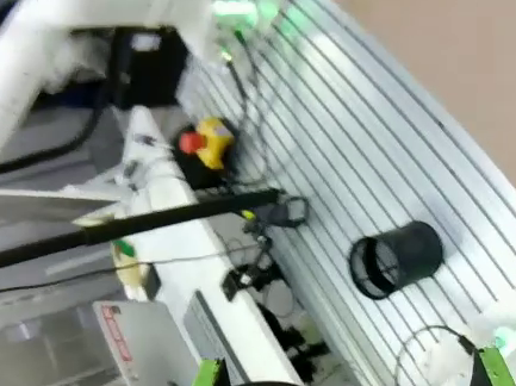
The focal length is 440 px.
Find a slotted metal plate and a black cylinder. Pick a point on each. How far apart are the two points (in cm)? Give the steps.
Slotted metal plate: pixel (420, 162), depth ~ 55.0 cm
Black cylinder: pixel (396, 259), depth ~ 50.3 cm
Difference in the image plane ~ 13.1 cm
Depth difference = 55.0 - 50.3 = 4.7 cm
Straight-line distance = sqrt(difference in the image plane**2 + depth difference**2) = sqrt(13.1**2 + 4.7**2) = 13.9 cm
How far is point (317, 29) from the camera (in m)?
0.620
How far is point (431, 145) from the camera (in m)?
0.531
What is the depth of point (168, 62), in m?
1.855
